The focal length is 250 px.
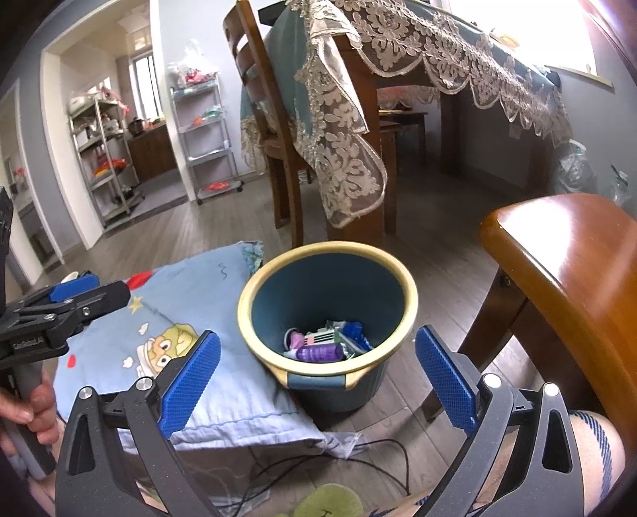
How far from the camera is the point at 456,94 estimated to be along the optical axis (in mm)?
1126

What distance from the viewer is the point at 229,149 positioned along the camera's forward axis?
4.735 ft

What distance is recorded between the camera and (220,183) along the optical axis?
5.300 feet

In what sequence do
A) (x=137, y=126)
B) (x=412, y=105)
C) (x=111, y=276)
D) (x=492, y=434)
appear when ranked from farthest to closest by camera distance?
(x=137, y=126)
(x=412, y=105)
(x=111, y=276)
(x=492, y=434)

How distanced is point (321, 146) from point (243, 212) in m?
1.02

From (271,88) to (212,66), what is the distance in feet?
3.95

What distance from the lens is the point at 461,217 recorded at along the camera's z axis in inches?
38.71

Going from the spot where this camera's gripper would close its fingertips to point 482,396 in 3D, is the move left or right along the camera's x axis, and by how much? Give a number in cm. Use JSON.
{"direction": "right", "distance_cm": 5.5}

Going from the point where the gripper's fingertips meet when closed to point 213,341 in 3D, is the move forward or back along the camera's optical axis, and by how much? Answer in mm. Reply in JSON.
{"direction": "back", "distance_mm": 26}

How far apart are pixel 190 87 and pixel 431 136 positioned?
1732mm

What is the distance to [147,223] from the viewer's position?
1529 mm

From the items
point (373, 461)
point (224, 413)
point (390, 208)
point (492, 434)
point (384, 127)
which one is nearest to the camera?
point (492, 434)

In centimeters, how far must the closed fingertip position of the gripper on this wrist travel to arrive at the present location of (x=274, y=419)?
19.3

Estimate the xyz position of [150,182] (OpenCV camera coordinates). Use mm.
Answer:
(-2402, -1148, 2760)

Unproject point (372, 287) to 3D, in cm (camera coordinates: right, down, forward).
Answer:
(9.7, 4.5, 44.1)

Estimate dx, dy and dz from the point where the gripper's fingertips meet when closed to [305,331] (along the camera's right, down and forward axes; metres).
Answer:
(-0.030, 0.111, 0.388)

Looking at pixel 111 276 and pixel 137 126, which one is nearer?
pixel 111 276

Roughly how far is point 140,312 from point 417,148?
1934mm

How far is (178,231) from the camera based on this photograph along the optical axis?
1.27 m

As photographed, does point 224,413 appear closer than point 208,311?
Yes

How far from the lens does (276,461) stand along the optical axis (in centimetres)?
35.8

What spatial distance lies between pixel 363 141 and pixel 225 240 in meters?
0.91

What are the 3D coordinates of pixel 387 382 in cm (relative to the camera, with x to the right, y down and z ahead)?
(14.9, 26.0, 47.3)

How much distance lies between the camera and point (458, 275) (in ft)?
2.32

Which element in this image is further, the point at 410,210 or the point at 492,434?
the point at 410,210

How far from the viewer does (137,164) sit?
263.5 centimetres

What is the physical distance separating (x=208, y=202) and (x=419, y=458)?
1755 millimetres
